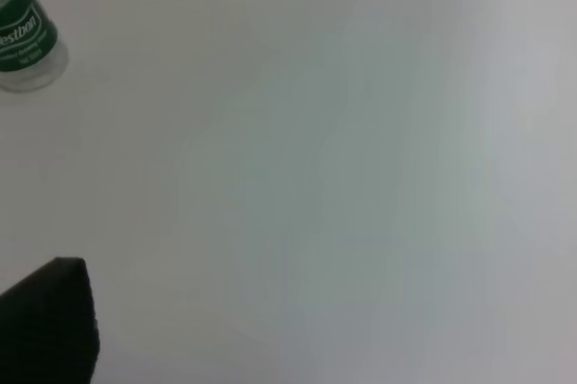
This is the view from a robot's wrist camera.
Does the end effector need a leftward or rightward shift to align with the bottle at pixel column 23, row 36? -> left
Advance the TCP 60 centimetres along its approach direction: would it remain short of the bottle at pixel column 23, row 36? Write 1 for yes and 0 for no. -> 0
